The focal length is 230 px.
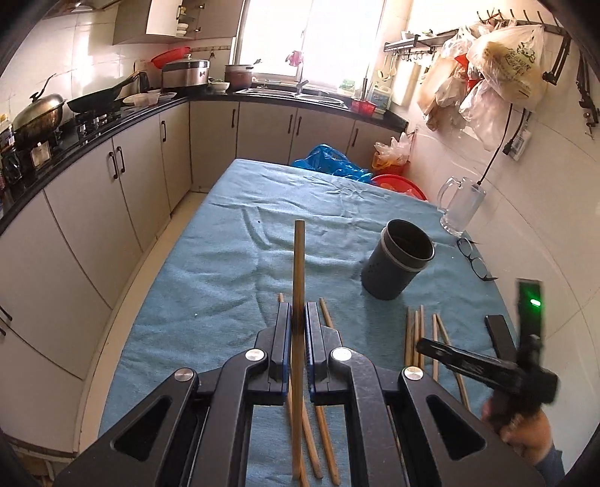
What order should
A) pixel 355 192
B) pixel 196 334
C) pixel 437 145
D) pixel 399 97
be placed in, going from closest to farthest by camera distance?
1. pixel 196 334
2. pixel 355 192
3. pixel 437 145
4. pixel 399 97

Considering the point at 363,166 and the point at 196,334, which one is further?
the point at 363,166

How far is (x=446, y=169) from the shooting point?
2.762ft

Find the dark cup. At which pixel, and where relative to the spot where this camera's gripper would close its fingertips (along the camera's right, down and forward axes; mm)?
[401, 259], offset (133, -23, 145)

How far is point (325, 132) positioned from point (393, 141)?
1.439 ft

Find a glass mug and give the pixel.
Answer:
(461, 206)

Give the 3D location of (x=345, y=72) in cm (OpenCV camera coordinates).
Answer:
(39.1, -147.4, 147.0)

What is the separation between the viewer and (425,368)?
257 millimetres

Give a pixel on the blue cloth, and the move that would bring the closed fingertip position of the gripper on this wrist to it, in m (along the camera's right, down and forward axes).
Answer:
(225, 270), offset (-0.105, -0.005, 0.189)

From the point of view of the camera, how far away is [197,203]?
62.46 inches

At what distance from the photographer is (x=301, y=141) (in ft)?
4.502

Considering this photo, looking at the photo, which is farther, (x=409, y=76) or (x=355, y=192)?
(x=409, y=76)

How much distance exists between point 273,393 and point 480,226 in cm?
86.5

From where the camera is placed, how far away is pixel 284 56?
4.643 feet

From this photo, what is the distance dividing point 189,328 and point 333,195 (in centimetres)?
42.0

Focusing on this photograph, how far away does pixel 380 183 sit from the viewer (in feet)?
3.207

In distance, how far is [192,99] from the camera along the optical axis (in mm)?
1155

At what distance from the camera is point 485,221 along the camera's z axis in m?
0.602

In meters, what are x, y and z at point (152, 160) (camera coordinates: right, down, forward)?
(-0.782, -0.481, 0.991)

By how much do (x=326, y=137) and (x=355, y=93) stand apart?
68.6 cm
